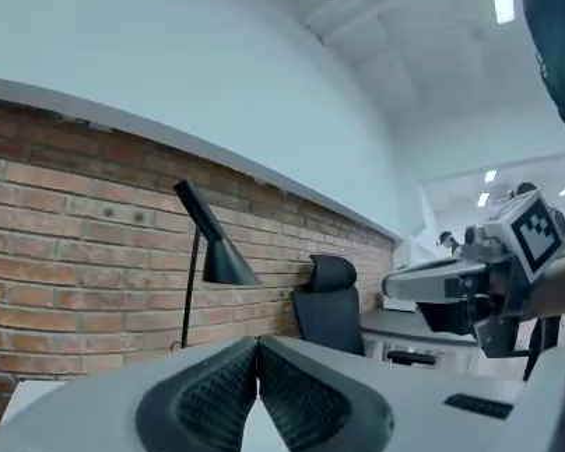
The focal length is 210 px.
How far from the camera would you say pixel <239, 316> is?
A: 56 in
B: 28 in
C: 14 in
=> B
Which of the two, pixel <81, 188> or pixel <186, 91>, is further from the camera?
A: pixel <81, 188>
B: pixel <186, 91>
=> B
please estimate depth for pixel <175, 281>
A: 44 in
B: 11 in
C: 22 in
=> C
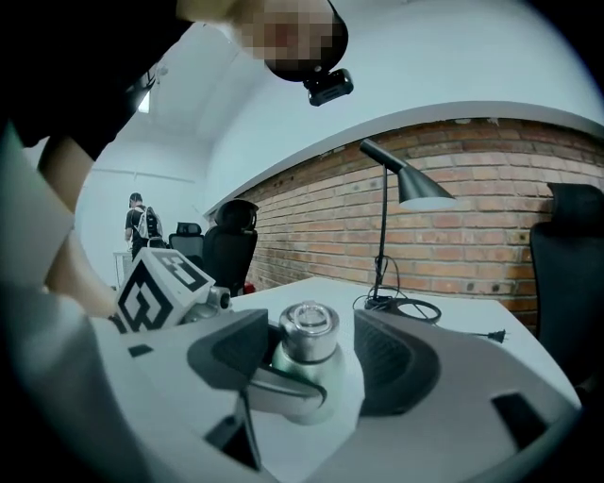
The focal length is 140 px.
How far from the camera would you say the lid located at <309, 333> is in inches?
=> 3 in.
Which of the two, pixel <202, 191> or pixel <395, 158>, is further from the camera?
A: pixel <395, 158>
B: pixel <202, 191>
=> B
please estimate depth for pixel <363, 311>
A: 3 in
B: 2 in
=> A
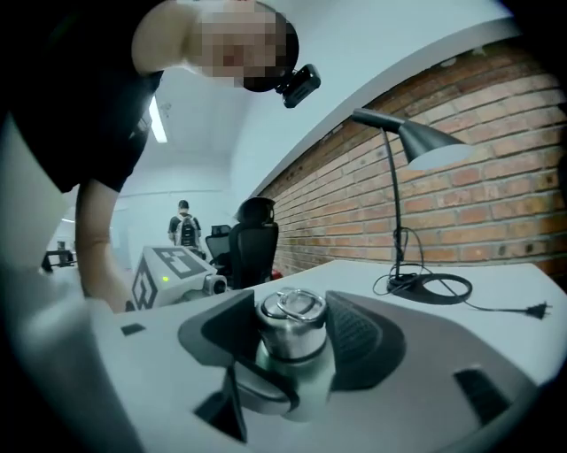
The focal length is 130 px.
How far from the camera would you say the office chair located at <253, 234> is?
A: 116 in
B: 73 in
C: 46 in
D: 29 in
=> D
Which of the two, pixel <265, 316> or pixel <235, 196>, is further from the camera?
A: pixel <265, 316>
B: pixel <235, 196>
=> B
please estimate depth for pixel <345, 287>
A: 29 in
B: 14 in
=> B
